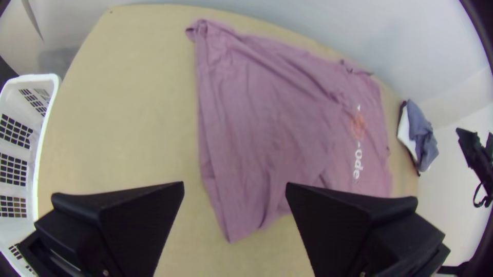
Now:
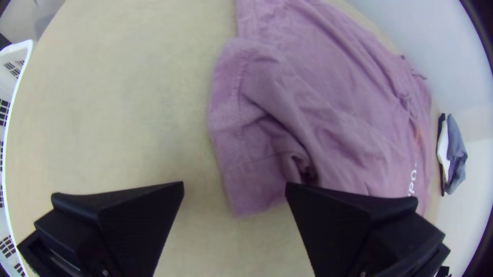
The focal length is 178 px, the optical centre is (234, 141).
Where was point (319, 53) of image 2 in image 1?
[249, 79]
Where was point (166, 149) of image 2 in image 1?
[162, 141]
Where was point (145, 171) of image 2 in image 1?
[151, 153]
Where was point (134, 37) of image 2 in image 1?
[139, 82]
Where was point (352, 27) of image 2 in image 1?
[283, 52]
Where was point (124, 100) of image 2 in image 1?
[138, 117]
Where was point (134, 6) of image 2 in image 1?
[135, 60]
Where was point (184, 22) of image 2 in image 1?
[166, 72]
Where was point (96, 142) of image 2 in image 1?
[123, 140]
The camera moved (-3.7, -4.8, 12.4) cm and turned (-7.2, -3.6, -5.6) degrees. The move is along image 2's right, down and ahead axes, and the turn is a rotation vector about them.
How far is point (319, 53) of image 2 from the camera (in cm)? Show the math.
Same point in image 1: (249, 79)
Lens distortion: too large to triangulate
Depth by eye ≈ 16.6 cm
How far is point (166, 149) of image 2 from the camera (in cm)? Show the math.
Same point in image 1: (162, 141)
Lens distortion: small
Corrected for the turn = (162, 141) rotated by (7.2, 3.6, 5.6) degrees = (175, 112)
Parallax in y = 112 − 149 = -37 px
Pixels from centre = 112 − 141 = -29 px
Depth = (focal length × move down − pixels from centre × move ahead) ÷ parallax = (178 × (-4.8) − (-29) × 12.4) ÷ (-37) = (-854.4 − (-359.6)) ÷ (-37) = -494.8 ÷ (-37) = 13.4 cm
